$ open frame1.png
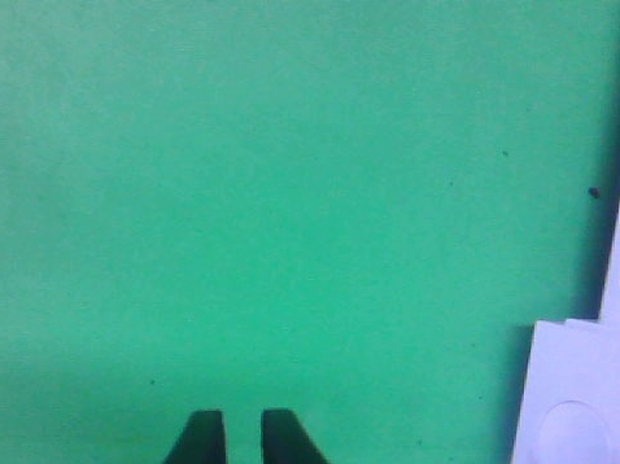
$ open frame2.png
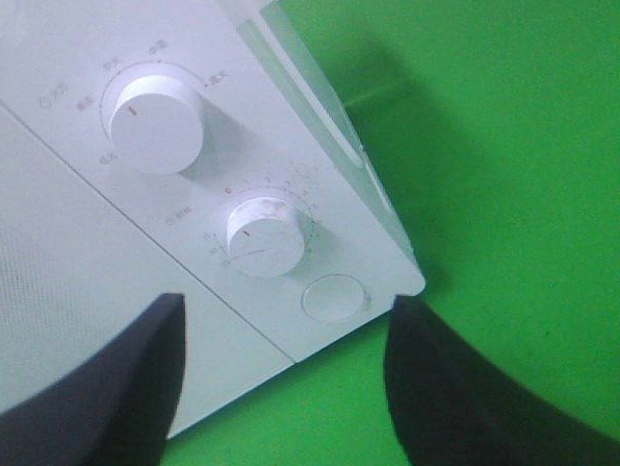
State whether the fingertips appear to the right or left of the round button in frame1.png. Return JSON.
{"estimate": "left"}
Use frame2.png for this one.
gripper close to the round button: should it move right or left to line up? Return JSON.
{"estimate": "left"}
